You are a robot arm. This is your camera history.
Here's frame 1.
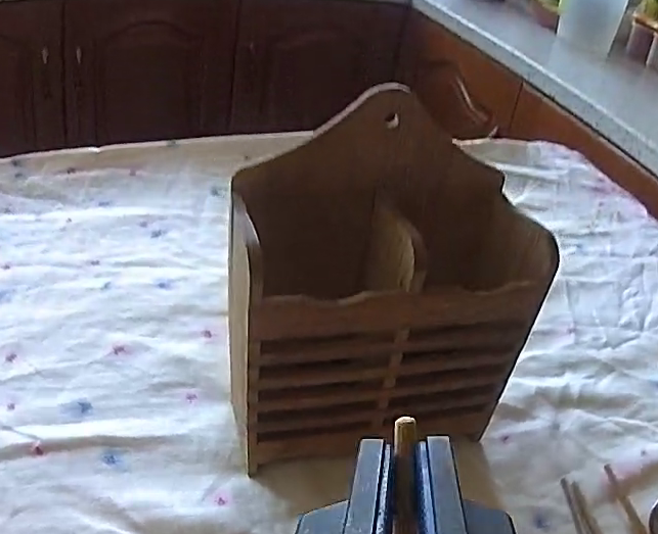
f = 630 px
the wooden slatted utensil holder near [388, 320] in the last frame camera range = 0.27 m.
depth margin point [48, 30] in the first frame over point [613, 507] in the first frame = 0.75 m.
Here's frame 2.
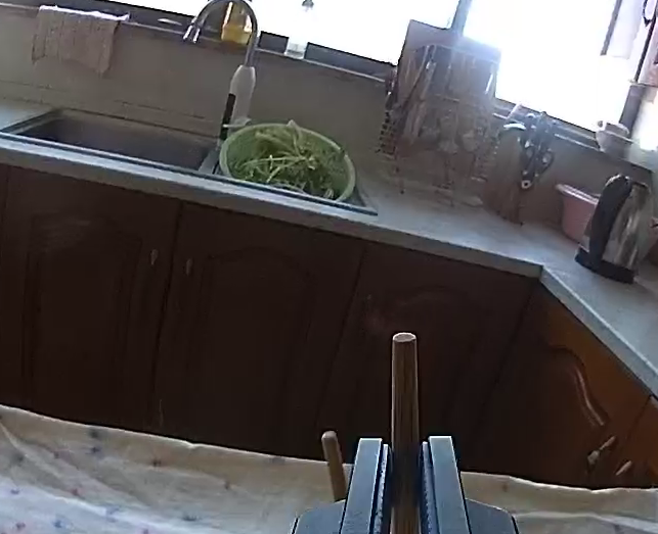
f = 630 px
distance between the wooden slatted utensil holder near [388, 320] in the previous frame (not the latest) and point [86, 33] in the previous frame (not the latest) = 1.08 m.
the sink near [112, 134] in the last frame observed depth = 1.44 m.
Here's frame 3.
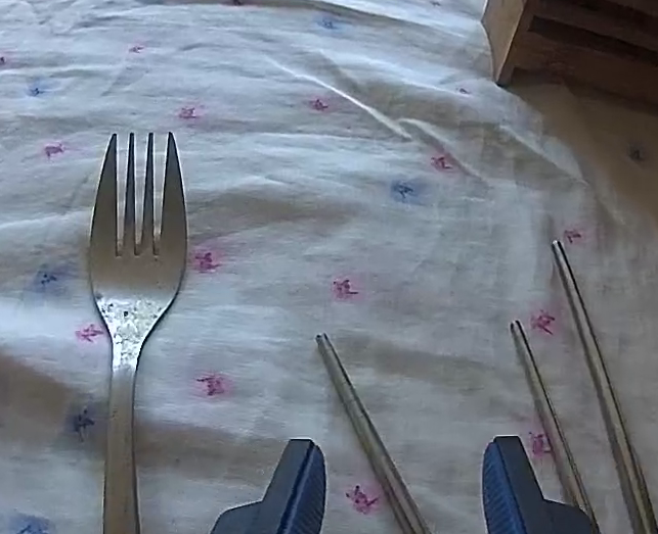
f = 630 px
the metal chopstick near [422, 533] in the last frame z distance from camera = 0.13 m.
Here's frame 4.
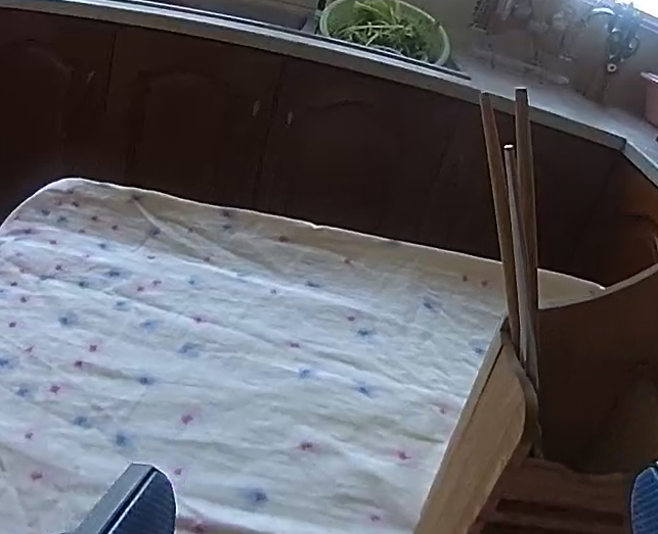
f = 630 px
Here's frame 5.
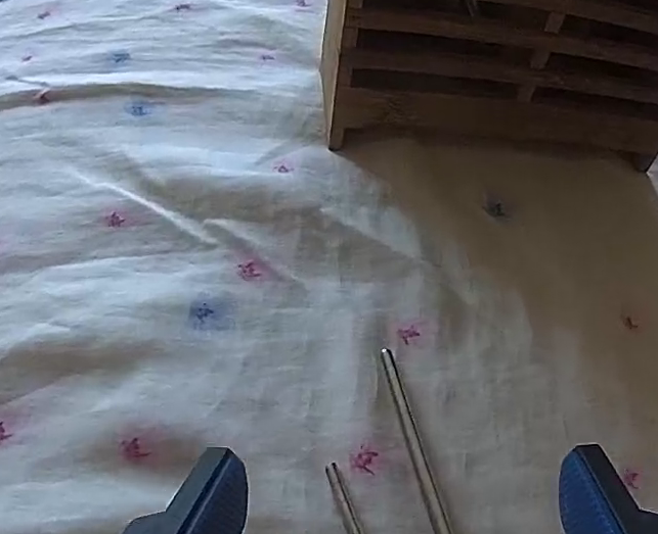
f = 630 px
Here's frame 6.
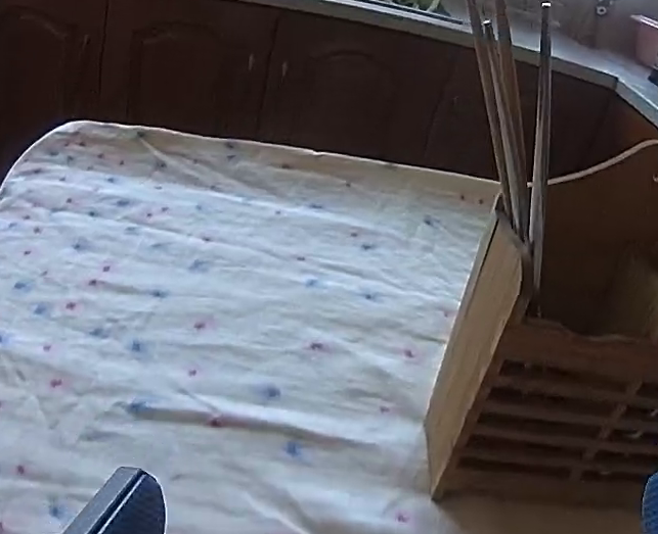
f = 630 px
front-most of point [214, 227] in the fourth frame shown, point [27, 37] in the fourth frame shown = Point [214, 227] in the fourth frame shown.
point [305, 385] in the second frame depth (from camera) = 1.27 m.
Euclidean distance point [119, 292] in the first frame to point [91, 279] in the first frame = 0.03 m.
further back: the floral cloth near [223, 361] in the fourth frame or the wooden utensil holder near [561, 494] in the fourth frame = The floral cloth.
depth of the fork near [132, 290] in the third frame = 0.16 m.
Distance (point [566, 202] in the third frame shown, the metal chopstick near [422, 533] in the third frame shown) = 0.13 m.
